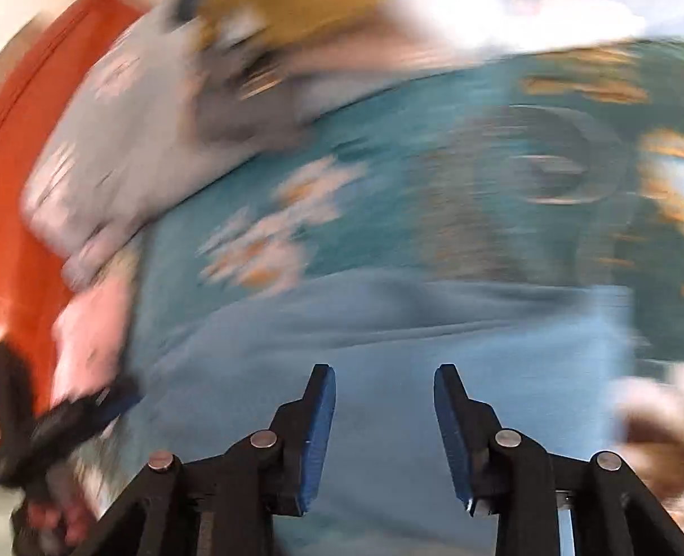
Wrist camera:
point x=565, y=324 z distance from camera - 153 mm
farthest of point x=195, y=311 and point x=208, y=123 - point x=195, y=311
point x=260, y=158 camera range - 378 mm
farther one between point x=470, y=52 and point x=549, y=275 - point x=470, y=52
range to point x=116, y=129 - 546 mm
point x=565, y=324 ↔ point x=260, y=158 distance - 349 mm
